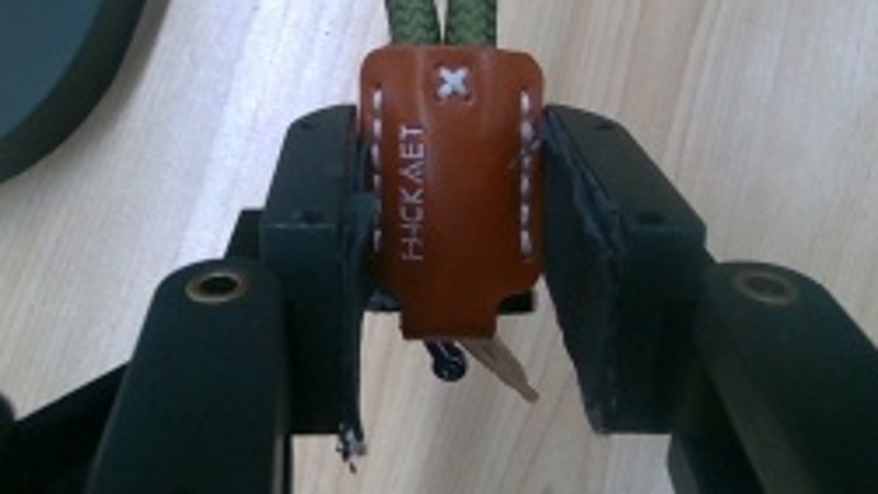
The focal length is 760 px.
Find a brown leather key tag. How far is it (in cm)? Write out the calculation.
Pixel: (449, 99)
Edges: (451, 47), (451, 338)
Apparent span = 338 - 47 = 291 px
Actual span ≈ 3.7 cm
Distance from the camera = focal length · actual span / apparent span = 760 · 3.7 / 291 = 9.7 cm
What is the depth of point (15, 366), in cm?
23.2
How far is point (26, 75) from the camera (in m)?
0.24
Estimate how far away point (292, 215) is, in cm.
7.9
